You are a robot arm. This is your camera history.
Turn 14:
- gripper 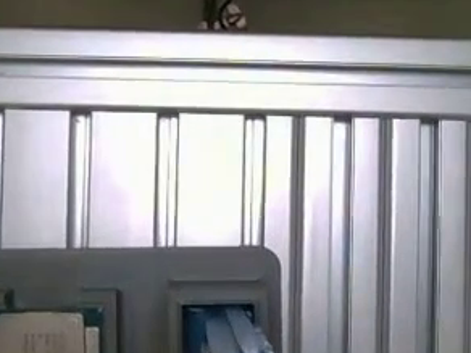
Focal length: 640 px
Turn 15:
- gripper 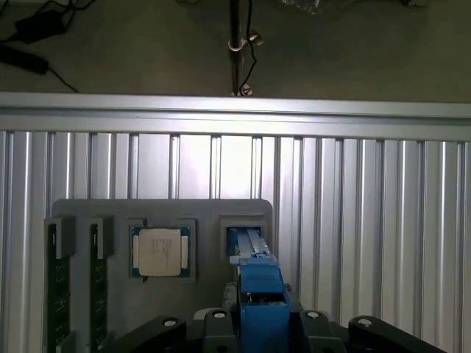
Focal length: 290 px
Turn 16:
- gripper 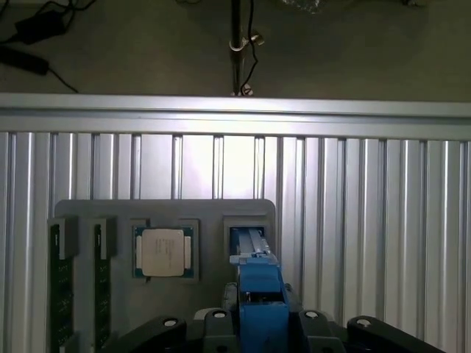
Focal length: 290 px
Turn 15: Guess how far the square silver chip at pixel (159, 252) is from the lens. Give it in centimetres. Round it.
26

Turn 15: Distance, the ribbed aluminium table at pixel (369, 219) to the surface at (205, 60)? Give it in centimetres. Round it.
101

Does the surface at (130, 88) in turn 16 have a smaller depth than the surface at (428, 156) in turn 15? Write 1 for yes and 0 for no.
0

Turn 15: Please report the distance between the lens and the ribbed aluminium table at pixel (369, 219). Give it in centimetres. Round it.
28

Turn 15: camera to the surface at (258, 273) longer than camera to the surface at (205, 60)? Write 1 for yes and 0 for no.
0

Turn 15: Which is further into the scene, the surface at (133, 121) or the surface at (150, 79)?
surface at (150, 79)

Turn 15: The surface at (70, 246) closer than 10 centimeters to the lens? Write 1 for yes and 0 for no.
0

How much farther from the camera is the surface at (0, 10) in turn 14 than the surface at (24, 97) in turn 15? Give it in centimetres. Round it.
84

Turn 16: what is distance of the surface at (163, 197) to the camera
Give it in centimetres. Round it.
28

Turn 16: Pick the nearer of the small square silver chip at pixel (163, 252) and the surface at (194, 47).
small square silver chip at pixel (163, 252)

